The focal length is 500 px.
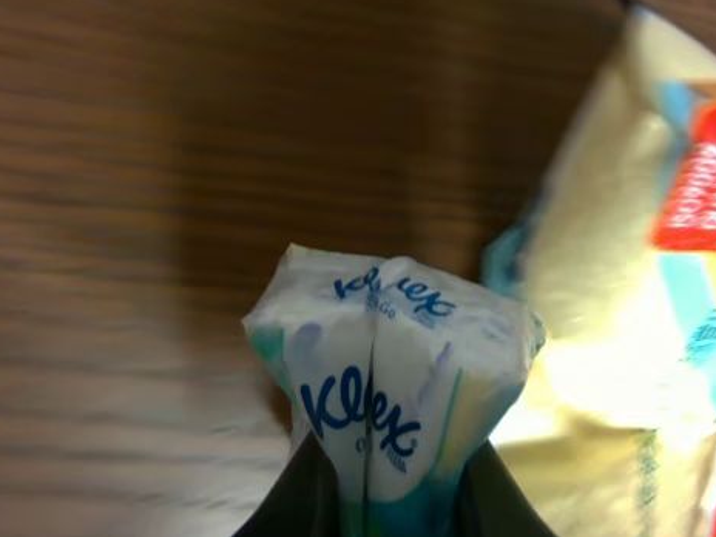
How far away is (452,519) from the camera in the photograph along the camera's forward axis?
0.234 feet

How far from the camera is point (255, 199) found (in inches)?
5.22

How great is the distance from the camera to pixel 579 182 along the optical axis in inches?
5.30

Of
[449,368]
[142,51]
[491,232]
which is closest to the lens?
[449,368]

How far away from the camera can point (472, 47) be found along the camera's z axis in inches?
5.50

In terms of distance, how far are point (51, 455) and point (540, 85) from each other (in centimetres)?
16.6

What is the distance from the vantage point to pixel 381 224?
13.9 centimetres

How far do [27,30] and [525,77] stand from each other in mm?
128

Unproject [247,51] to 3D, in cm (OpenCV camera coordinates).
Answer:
(-2.8, -5.5, 12.9)

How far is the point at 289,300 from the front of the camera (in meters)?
0.079

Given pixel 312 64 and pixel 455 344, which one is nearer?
pixel 455 344

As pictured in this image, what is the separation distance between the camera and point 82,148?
0.124 meters

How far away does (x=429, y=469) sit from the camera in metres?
0.069

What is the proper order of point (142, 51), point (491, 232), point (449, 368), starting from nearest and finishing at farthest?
point (449, 368)
point (142, 51)
point (491, 232)

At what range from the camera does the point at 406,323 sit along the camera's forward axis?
7.0 cm

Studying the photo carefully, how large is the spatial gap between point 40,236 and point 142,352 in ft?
0.121

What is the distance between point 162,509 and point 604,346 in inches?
4.93

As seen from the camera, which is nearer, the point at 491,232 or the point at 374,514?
the point at 374,514

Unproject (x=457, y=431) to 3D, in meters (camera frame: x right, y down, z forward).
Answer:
(0.014, 0.022, 0.068)

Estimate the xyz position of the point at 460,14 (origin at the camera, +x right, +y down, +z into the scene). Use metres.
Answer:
(0.029, -0.071, 0.138)

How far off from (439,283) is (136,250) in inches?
3.29

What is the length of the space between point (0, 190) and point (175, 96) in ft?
0.151

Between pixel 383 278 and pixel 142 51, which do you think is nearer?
pixel 383 278
